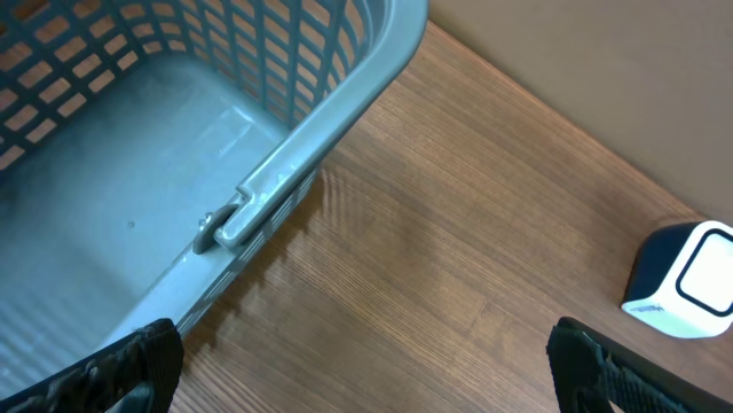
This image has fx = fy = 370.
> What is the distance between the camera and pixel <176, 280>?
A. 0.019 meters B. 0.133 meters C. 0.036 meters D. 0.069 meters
B.
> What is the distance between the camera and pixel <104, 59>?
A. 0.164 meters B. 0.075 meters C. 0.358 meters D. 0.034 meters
C.
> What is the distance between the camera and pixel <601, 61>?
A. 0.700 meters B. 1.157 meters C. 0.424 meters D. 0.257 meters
C.
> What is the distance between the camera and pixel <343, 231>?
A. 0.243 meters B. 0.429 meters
B.
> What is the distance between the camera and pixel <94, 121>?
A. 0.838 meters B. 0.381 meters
B.
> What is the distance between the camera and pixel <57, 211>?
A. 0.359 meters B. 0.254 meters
A.
